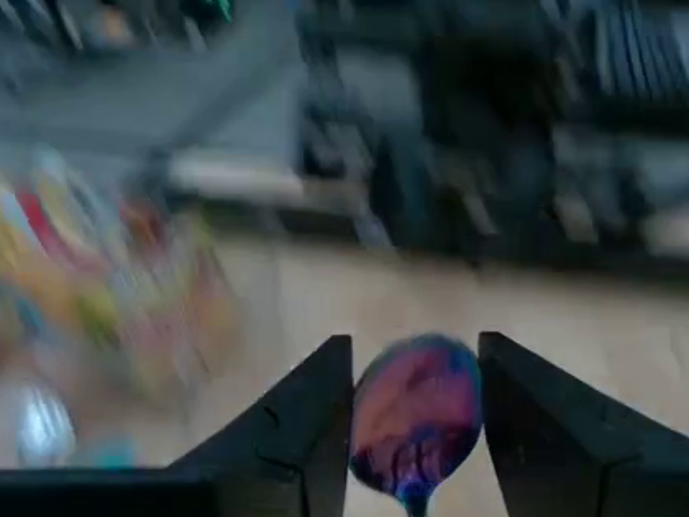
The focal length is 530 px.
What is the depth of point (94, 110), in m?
3.161
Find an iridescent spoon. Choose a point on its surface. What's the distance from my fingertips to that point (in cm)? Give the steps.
Where the fingertips would meet: pixel (409, 350), depth ≈ 11.0 cm
Iridescent spoon: pixel (415, 406), depth ≈ 9.6 cm
Ahead = object depth - fingertip depth = 9.6 - 11.0 = -1.4 cm
Right of the fingertips ≈ 0.0 cm
Down from the fingertips ≈ 0.8 cm
Distance = √(ahead² + right² + down²) = √((-1.4)² + 0.0² + 0.8²) = 1.6 cm
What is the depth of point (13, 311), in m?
0.400
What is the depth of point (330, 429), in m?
0.079
